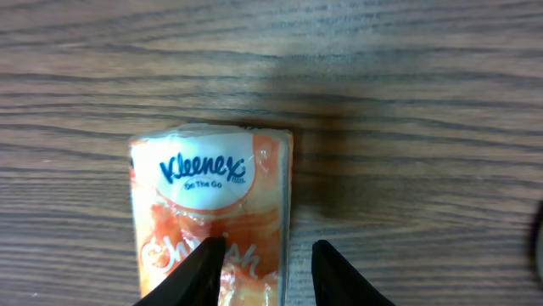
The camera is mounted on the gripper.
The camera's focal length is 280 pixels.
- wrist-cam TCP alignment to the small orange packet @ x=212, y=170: Left: 18 millimeters; up: 30 millimeters
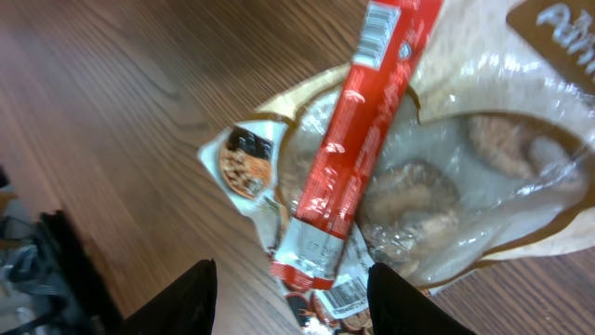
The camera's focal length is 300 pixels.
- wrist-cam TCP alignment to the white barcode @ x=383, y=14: Right: 43 millimeters; up: 78 millimeters
